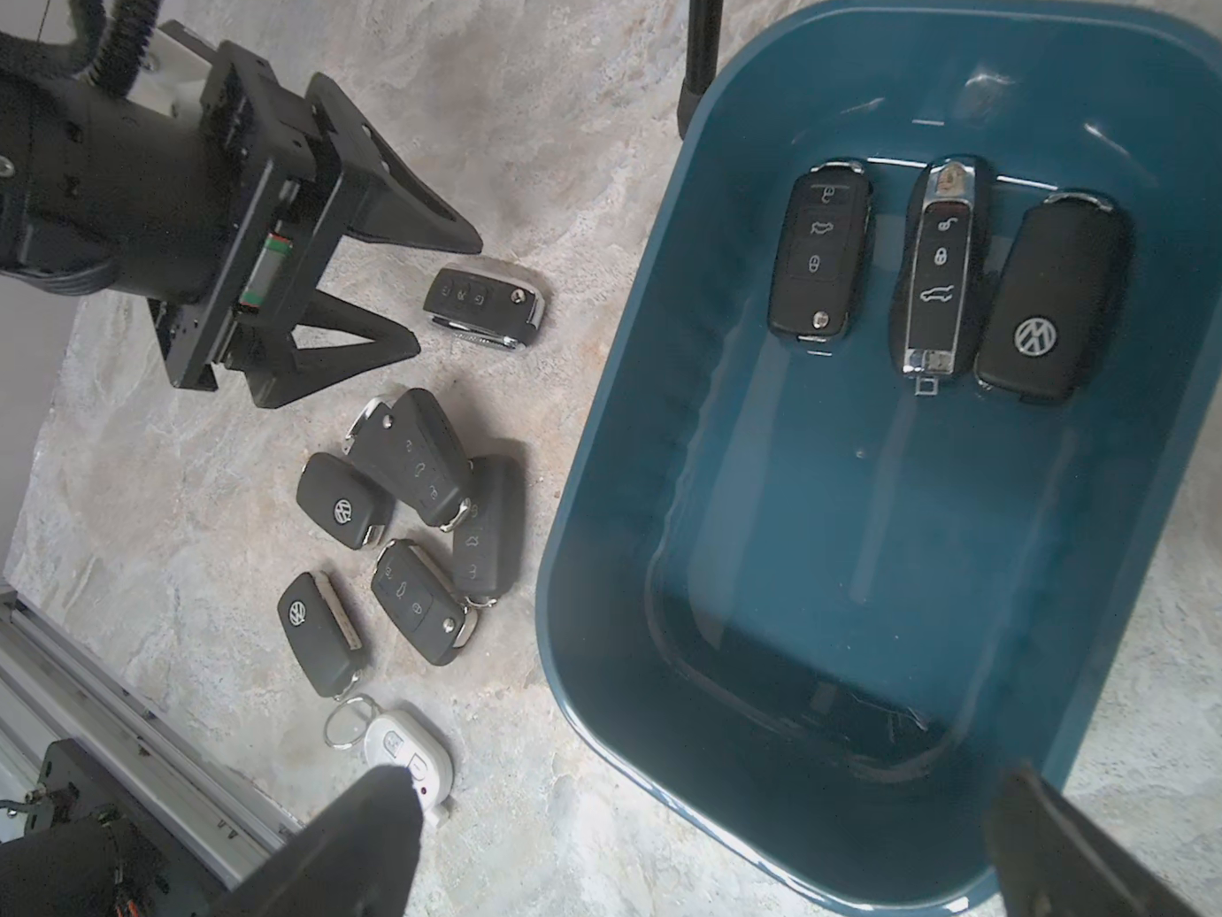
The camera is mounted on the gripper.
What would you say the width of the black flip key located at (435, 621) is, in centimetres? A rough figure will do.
4
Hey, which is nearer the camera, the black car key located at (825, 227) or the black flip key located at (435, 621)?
black car key
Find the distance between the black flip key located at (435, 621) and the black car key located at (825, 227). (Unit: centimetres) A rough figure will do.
25
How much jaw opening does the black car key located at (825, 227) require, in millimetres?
35
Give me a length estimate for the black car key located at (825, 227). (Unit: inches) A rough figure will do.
3
